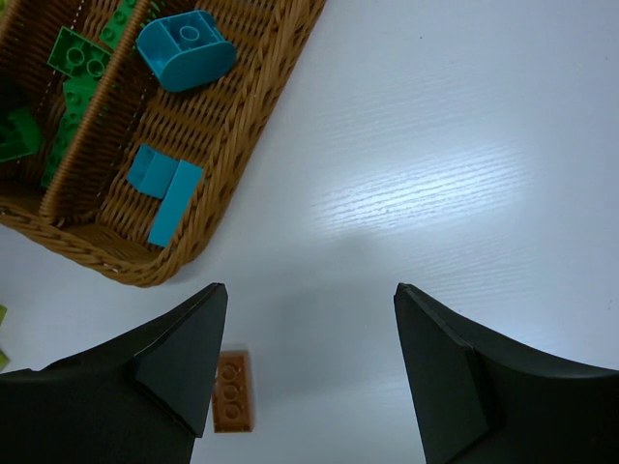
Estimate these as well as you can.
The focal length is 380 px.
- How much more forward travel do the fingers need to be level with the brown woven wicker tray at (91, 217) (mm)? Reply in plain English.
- Projected onto the approach axis, the distance from the fingertips to the brown woven wicker tray at (91, 217) comes to 136 millimetres.
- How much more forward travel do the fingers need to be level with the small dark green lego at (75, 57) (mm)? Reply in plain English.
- Projected onto the approach axis, the distance from the fingertips to the small dark green lego at (75, 57) comes to 221 millimetres.
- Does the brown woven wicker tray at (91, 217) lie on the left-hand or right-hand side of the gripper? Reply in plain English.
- Horizontally, the brown woven wicker tray at (91, 217) is offset from the gripper to the left.
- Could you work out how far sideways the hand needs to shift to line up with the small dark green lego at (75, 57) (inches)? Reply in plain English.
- The lateral offset of the small dark green lego at (75, 57) from the gripper fingertips is 7.2 inches left.
